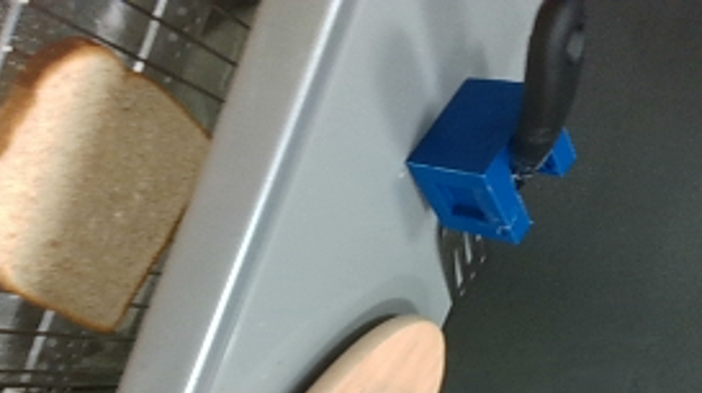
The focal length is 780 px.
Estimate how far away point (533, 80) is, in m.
0.25
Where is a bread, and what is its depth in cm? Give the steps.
Pixel: (83, 170)
Opposite edges: (13, 289), (140, 77)
Span in the image = √((140 - 13)² + (289 - 77)²) = 247 px
Physical span ≈ 9.8 cm
Depth = focal length · physical span / span in the image = 780 · 9.8 / 247 = 30.9 cm
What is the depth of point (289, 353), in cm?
30.1
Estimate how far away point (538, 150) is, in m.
0.28
